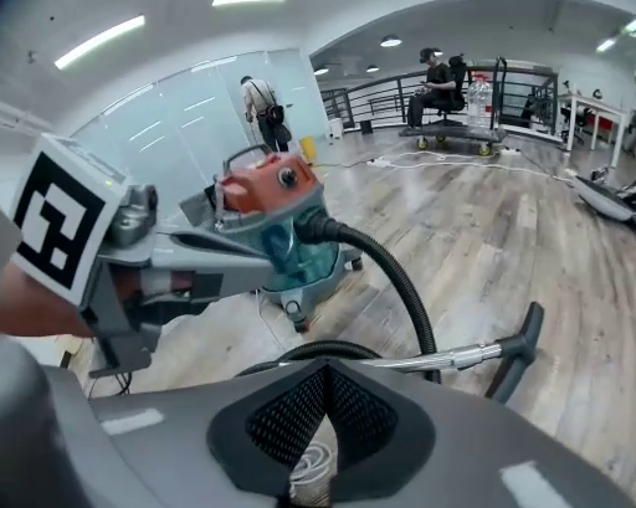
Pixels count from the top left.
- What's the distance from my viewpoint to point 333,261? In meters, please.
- 0.581 meters
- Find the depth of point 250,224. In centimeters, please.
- 40.6 centimeters
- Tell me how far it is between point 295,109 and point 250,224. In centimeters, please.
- 462.4 centimeters
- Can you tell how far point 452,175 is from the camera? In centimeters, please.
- 101.8 centimeters
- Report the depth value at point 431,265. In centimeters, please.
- 57.0 centimeters
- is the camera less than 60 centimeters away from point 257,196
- Yes
